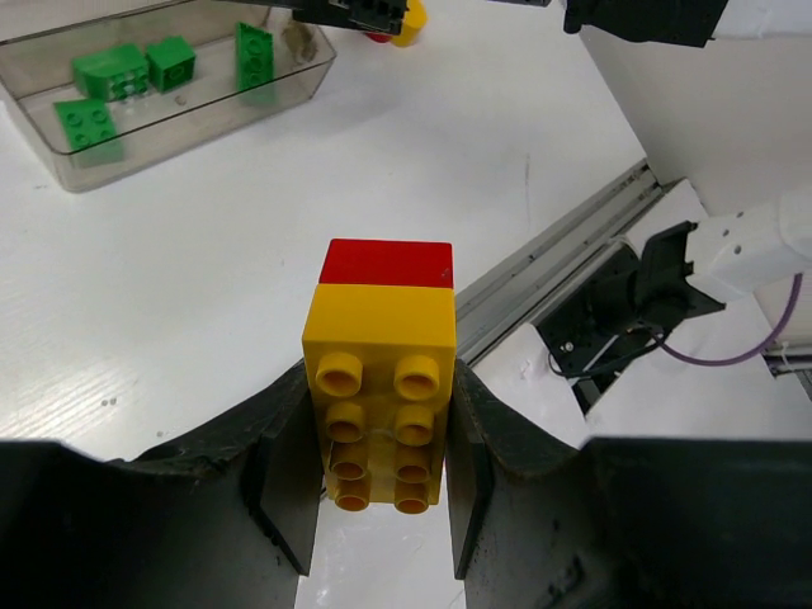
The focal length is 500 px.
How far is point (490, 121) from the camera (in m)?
0.567
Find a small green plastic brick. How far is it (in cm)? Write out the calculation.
Position in the image: (170, 57)
Endpoints: (150, 71), (194, 54)
Span in the image = √((194 − 150)² + (71 − 54)²) = 47 px
Real span ≈ 3.5 cm
Depth = focal length × real span ÷ span in the image = 500 × 3.5 ÷ 47 = 37.2 cm
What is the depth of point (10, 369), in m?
0.320
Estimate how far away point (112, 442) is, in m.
0.338
